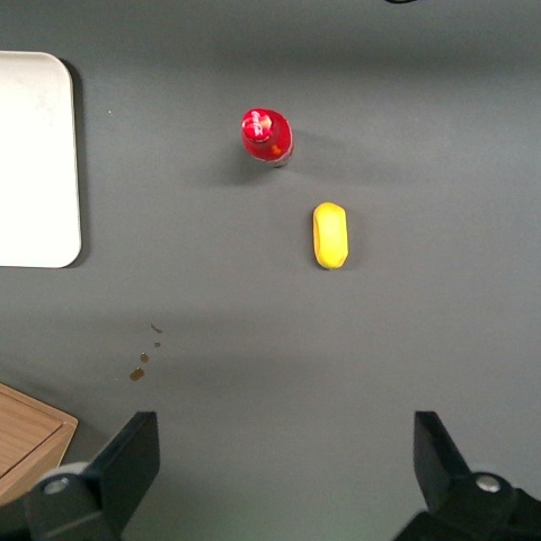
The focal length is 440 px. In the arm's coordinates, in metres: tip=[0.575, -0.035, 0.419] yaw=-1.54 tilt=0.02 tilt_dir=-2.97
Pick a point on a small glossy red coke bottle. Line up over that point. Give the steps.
Small glossy red coke bottle: pixel (266, 134)
Where the gripper would land: (301, 262)
Offset right in the image ≈ -0.023 m
Offset up in the image ≈ 0.136 m
Image right, in the arm's axes = (cos(yaw), sin(yaw)) = (cos(-1.54), sin(-1.54)) = (0.031, -1.000)
Image up, in the arm's axes = (-sin(yaw), cos(yaw)) = (1.000, 0.031)
Move = offset right × image right + offset up × image up = -0.023 × (0.031, -1.000) + 0.136 × (1.000, 0.031) = (0.135, 0.027) m
Goal = tip + move = (0.575, -0.035) + (0.135, 0.027) = (0.710, -0.008) m
Distance to move = √(0.135² + 0.027²) = 0.138 m
Lined up already (within 0.02 m)? 0.138 ≥ 0.02, so no
